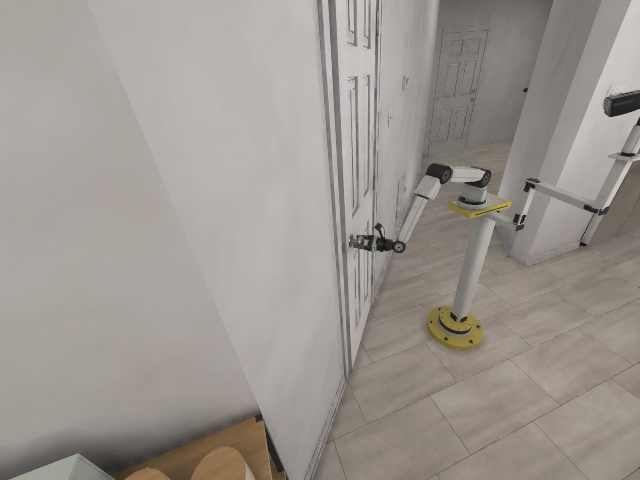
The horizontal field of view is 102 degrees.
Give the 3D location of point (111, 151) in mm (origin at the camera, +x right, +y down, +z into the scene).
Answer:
(-280, -119, 351)

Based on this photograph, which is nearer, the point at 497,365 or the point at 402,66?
the point at 497,365

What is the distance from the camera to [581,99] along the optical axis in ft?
5.690

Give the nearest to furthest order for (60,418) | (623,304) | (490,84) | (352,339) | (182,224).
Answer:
(182,224), (60,418), (352,339), (623,304), (490,84)

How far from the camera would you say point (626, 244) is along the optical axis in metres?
2.528

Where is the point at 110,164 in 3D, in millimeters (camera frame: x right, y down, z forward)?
(-287, -103, 358)

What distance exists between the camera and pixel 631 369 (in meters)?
1.557

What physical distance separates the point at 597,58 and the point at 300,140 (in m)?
2.147

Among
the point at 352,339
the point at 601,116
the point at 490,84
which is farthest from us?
the point at 490,84

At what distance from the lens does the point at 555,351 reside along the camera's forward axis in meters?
1.693

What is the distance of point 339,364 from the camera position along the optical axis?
58.91 inches

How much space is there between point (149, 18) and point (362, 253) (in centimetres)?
135.8

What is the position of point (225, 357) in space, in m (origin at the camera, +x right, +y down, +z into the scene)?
(-0.218, 0.271, 0.604)

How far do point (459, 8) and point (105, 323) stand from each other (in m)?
6.149

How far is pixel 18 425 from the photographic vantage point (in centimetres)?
50.7

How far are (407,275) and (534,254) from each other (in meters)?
1.152

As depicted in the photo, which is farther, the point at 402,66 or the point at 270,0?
the point at 402,66

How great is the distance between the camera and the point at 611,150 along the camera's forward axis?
6.623 feet

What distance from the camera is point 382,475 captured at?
4.112 feet

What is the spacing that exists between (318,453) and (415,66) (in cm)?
307.8

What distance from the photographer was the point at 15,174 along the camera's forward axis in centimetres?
33.0

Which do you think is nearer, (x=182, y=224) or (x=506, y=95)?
(x=182, y=224)
